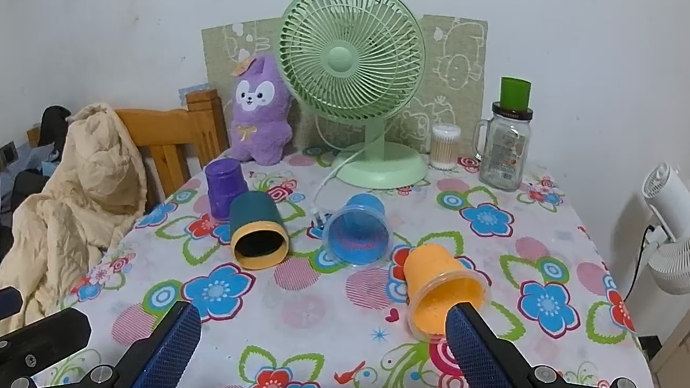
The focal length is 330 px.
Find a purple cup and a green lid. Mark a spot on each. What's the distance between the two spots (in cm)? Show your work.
Purple cup: at (223, 175), depth: about 43.4 cm
Green lid: at (514, 89), depth: about 41.9 cm
Difference across the image: about 46.0 cm
Depth difference = 43.4 - 41.9 = 1.5 cm
Distance = sqrt(difference across the image^2 + depth difference^2) = sqrt(46.0^2 + 1.5^2) = 46.0 cm
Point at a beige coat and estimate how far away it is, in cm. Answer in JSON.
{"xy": [91, 201], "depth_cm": 70.2}
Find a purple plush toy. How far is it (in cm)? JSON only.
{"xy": [261, 131], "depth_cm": 60.1}
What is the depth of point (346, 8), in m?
0.366
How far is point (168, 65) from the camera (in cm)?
67.2
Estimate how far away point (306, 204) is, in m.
0.498
